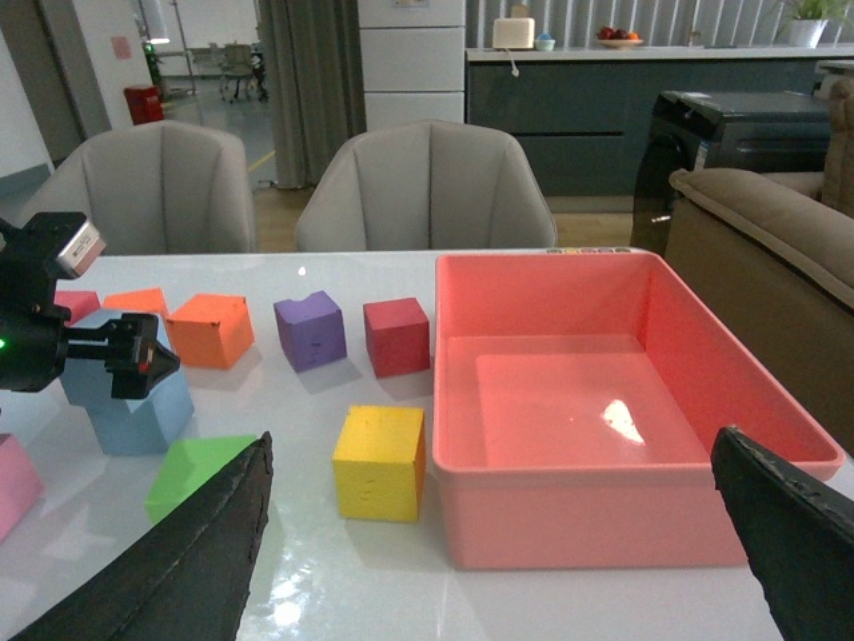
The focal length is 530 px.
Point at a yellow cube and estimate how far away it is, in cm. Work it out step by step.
Position in the image: (380, 461)
Edge pixels: (378, 406), (378, 520)
Span in the image = 520 − 406 = 114 px
Real span ≈ 8.6 cm
Depth = focal length × real span / span in the image = 530 × 8.6 / 114 = 40.0 cm
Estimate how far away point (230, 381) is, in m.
0.577
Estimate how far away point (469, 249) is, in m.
1.074
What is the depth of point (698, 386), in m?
0.481
